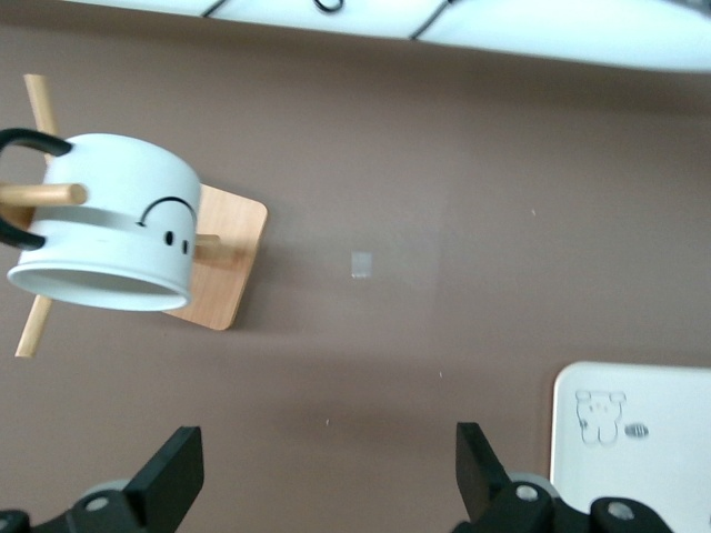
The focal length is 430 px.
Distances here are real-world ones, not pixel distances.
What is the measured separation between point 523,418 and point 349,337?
22.6 cm

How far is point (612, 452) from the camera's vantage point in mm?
500

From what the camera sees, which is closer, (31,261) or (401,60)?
(31,261)

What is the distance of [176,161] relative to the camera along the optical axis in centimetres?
26.3

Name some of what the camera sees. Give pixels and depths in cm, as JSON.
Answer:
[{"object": "cup", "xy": [111, 232], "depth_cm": 22.7}, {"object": "tray", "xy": [668, 384], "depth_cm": 50.2}]

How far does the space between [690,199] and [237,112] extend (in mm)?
558

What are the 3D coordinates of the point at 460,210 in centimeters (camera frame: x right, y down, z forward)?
(12.1, -7.3, 51.5)

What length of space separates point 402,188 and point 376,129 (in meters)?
0.079

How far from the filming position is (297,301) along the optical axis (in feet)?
1.684

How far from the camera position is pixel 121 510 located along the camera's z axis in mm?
101

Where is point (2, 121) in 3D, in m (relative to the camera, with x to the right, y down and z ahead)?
(-0.439, -0.185, 0.527)

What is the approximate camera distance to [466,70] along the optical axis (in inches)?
20.54

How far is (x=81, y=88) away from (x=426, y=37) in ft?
1.421

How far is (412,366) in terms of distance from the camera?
1.668 ft

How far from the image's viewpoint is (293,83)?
0.524 metres

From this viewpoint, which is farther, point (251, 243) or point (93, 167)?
point (251, 243)

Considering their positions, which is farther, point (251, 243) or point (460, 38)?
point (460, 38)

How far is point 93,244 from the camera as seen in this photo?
0.730 feet
